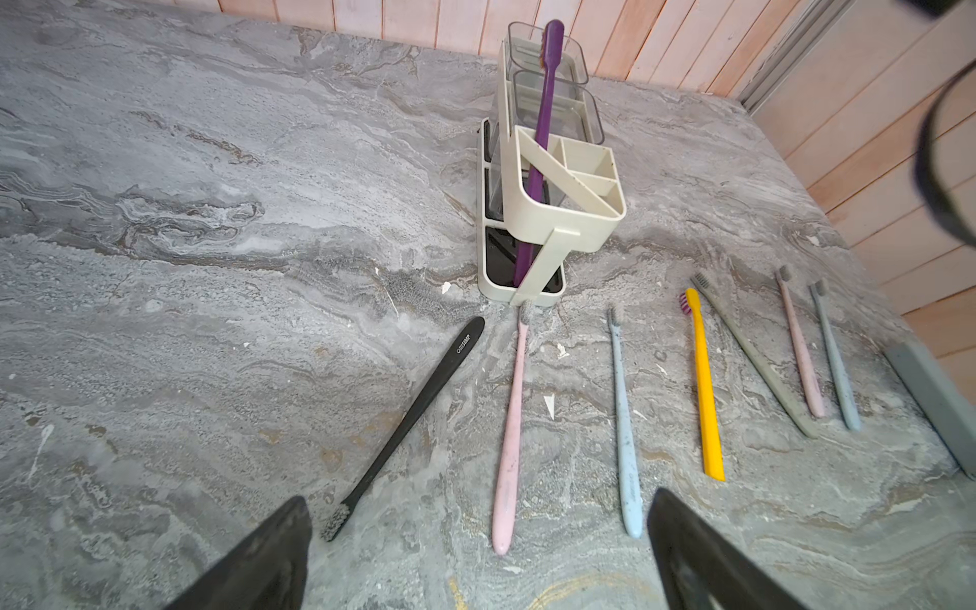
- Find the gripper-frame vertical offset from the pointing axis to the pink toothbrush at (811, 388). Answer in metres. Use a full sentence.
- In the tool frame, the vertical correction needed to align with the pink toothbrush at (811, 388) is 0.135 m down.
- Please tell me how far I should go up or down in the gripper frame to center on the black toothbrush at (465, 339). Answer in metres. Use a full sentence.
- In gripper coordinates, the vertical correction needed to align with the black toothbrush at (465, 339) is 0.059 m down.
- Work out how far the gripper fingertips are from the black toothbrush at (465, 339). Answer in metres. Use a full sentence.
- The Euclidean distance from the gripper fingertips to the black toothbrush at (465, 339) is 0.189 m.
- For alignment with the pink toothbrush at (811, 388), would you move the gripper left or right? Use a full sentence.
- Compared with the jaws, the pink toothbrush at (811, 388) is off to the right.
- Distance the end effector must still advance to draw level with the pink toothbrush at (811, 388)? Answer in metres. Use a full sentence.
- Only counting the approach direction, the pink toothbrush at (811, 388) is forward of the fingertip plane by 0.216 m.
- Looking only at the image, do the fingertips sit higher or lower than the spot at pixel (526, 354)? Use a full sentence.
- The fingertips are lower in the image.
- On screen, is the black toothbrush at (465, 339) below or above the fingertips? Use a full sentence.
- In the image, the black toothbrush at (465, 339) is above the fingertips.
